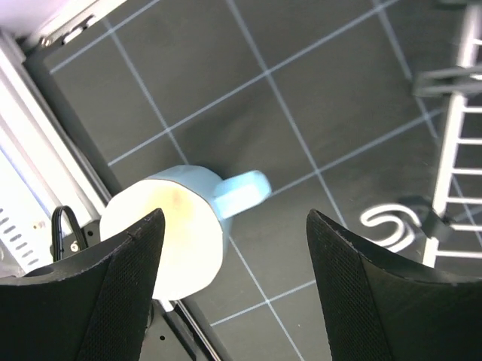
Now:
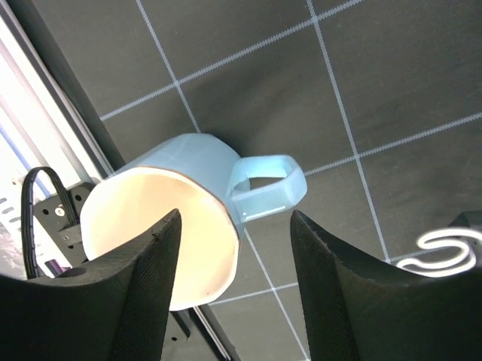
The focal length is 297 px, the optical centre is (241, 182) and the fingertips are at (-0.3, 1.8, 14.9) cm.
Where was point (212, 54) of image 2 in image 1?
[194, 105]
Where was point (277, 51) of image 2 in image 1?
[242, 98]
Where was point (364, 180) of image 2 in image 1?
[327, 190]
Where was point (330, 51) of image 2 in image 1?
[282, 93]
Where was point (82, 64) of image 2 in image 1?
[93, 124]
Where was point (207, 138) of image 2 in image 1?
[194, 167]
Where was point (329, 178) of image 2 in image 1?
[298, 192]
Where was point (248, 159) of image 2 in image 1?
[228, 179]
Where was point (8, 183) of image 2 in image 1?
[31, 227]
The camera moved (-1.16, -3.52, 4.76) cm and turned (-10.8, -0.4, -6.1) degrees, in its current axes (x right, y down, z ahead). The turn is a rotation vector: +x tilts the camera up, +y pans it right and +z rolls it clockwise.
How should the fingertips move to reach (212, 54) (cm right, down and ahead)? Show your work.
Same point in image 1: (194, 105)
Lens distortion: small
With the camera's turn undone = (194, 105) rotated by (10.8, 0.4, 6.1) degrees = (205, 37)
Shift in y = 37 - 54 = -17 px
Pixels from centre = 37 - 182 = -145 px
Depth = (focal length * move down - pixels from centre * move ahead) / shift = (297 * (-3.52) - (-145) * 4.76) / (-17) = (-1045.44 - (-690.2)) / (-17) = -355.24 / (-17) = 20.9 cm
Right of the camera = (x - centre x) * depth / focal length = (212 - 241) * 20.9 / 297 = -2.0 cm
Down from the camera = (y - centre y) * depth / focal length = (54 - 182) * 20.9 / 297 = -9.0 cm
Offset = (right, down, depth) - fingertips = (-2.0, -9.0, 20.9) - (-0.3, 1.8, 14.9) = (-1.7, -10.8, 6.0) cm
Between the fingers? no
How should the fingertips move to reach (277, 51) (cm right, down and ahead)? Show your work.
Same point in image 1: (242, 98)
Lens distortion: small
With the camera's turn undone = (242, 98) rotated by (10.8, 0.4, 6.1) degrees = (257, 34)
Shift in x = 257 - 277 = -20 px
Pixels from centre = 257 - 241 = 16 px
Depth = (focal length * move right - pixels from centre * move ahead) / shift = (297 * (-1.16) - 16 * 4.76) / (-20) = (-344.52 - 76.16) / (-20) = -420.68 / (-20) = 21.0 cm
Right of the camera = (x - centre x) * depth / focal length = (277 - 241) * 21.0 / 297 = 2.5 cm
Down from the camera = (y - centre y) * depth / focal length = (51 - 182) * 21.0 / 297 = -9.3 cm
Offset = (right, down, depth) - fingertips = (2.5, -9.3, 21.0) - (-0.3, 1.8, 14.9) = (2.8, -11.1, 6.1) cm
Between the fingers? no
